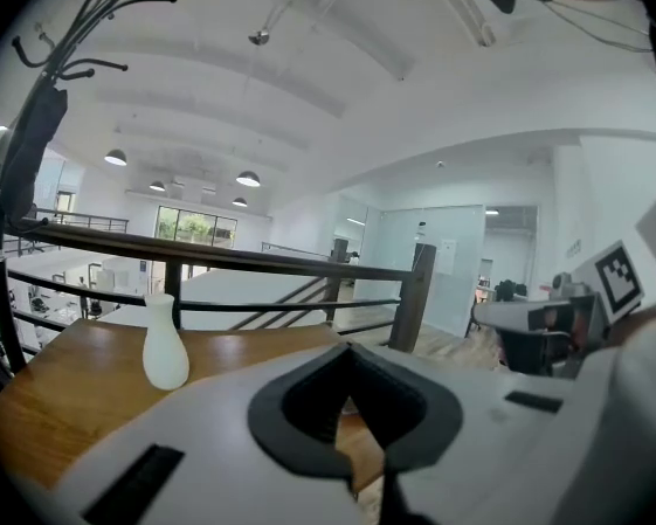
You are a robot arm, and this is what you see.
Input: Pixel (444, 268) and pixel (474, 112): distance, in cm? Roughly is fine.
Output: ~258 cm
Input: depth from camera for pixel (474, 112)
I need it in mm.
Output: I'd estimate 953 mm.
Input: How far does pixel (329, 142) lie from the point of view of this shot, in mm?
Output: The depth is 3135 mm.
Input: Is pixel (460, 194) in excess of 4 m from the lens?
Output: No
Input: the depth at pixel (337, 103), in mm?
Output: Roughly 2571 mm from the viewpoint.
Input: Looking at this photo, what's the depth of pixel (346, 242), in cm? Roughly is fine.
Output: 269 cm.
